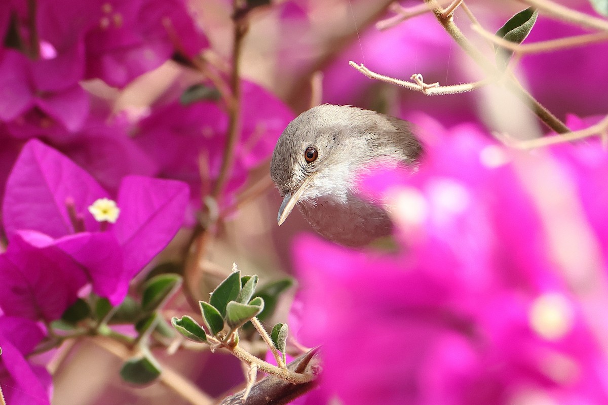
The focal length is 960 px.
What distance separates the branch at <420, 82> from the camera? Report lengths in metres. about 0.216 m
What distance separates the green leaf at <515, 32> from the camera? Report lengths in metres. about 0.225 m
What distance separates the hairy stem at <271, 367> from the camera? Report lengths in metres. about 0.215 m
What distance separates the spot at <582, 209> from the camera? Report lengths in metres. about 0.176 m
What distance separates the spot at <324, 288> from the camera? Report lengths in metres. about 0.177 m
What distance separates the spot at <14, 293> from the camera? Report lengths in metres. about 0.262 m
